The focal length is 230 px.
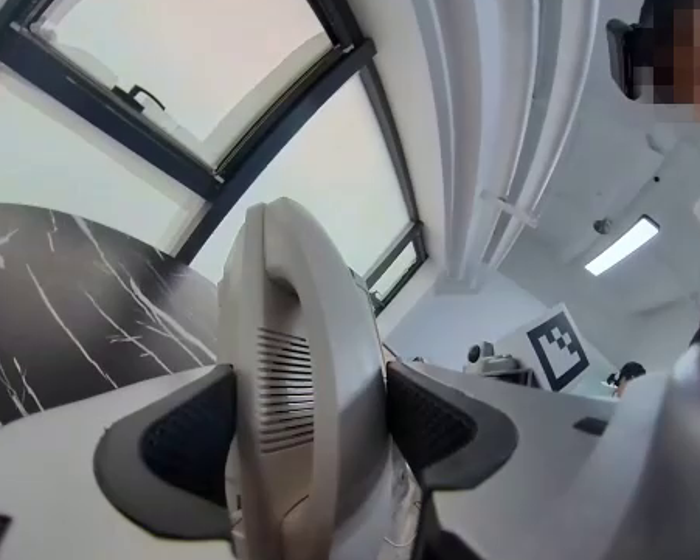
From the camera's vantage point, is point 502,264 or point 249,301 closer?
point 249,301

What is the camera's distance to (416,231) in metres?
2.188

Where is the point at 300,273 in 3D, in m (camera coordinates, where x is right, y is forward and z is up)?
(-0.021, 0.099, 0.002)

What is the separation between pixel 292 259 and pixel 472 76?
4.204 ft

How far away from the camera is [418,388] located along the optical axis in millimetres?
93

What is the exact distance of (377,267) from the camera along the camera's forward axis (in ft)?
7.072

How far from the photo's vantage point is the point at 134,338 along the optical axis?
9.72 inches

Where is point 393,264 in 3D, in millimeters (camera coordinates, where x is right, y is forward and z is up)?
(456, 2456, 158)

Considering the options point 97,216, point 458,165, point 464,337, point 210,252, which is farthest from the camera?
point 464,337

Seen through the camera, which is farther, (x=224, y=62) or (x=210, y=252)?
(x=210, y=252)

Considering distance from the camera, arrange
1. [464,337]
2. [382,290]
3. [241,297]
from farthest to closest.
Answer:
[464,337] > [382,290] > [241,297]

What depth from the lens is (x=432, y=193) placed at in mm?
1572

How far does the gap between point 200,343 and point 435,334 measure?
11.912 ft

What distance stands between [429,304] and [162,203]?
12.004 ft

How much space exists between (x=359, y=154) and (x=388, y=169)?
340mm

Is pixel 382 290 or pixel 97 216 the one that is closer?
pixel 97 216

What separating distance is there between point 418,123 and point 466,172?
63.9 cm

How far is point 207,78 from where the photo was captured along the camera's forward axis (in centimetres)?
49.7

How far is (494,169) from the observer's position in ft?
3.967

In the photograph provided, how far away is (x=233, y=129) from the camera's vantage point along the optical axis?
0.674 meters

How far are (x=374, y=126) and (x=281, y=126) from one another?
2.146 feet

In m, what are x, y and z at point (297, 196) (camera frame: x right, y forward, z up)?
(-0.256, 1.084, 0.414)

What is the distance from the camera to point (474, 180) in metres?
1.477
